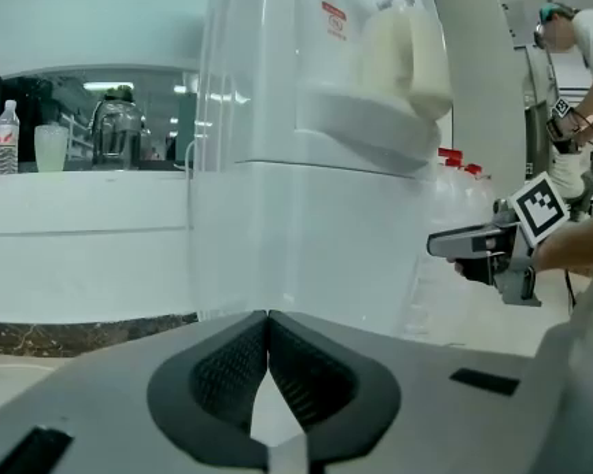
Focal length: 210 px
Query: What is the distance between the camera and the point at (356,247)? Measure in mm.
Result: 185
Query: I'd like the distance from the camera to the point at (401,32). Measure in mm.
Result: 107
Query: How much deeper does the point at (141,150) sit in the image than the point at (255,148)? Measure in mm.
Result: 308
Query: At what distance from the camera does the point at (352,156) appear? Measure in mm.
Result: 154
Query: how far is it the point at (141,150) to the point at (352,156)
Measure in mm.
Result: 551
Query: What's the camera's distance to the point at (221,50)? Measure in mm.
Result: 155
